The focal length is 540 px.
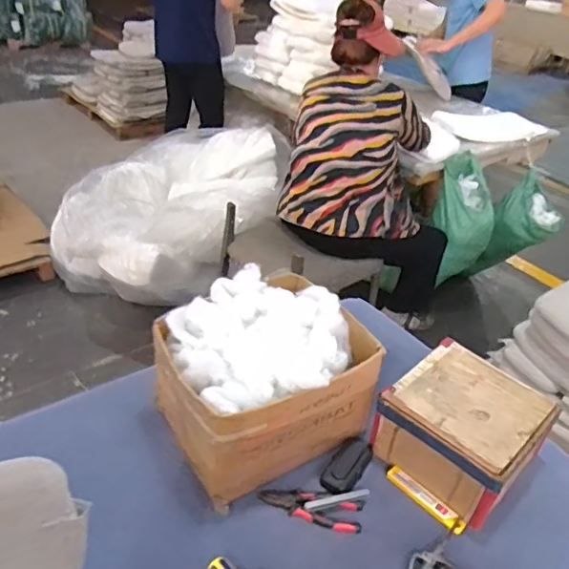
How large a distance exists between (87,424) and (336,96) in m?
1.396

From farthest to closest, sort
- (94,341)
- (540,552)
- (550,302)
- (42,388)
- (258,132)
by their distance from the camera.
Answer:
(258,132), (94,341), (42,388), (550,302), (540,552)

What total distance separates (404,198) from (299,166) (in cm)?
40.4

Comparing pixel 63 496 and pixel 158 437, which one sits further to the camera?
pixel 158 437

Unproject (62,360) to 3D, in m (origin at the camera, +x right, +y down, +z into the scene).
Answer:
(-0.895, 0.306, 2.179)

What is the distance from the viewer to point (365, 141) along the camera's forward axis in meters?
1.873

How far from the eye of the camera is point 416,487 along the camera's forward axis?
2.834 feet

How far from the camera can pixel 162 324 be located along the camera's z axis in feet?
2.866

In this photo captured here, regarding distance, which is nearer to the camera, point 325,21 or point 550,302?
point 550,302

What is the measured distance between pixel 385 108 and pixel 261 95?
3.596 feet

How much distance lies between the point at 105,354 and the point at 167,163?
971mm

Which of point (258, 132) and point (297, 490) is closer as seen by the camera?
point (297, 490)

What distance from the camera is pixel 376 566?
2.475ft

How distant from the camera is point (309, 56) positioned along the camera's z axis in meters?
2.547

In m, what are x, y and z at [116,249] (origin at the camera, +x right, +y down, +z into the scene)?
(-0.658, -0.137, 2.124)

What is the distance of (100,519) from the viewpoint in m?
0.754

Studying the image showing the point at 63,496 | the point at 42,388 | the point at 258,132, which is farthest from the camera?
the point at 258,132

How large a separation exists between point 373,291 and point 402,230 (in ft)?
0.908

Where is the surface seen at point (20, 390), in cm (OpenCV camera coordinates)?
(-98.4, 39.7, 201.5)

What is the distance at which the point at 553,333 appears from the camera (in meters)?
1.662

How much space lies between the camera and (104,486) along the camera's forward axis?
0.798 meters

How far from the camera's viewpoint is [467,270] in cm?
248.1

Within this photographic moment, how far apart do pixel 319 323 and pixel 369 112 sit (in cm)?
122.6
